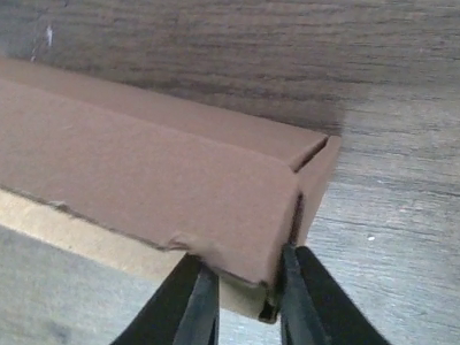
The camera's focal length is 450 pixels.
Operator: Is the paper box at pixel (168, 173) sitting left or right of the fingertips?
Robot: left
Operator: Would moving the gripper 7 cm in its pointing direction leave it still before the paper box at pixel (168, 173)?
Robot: Nope.
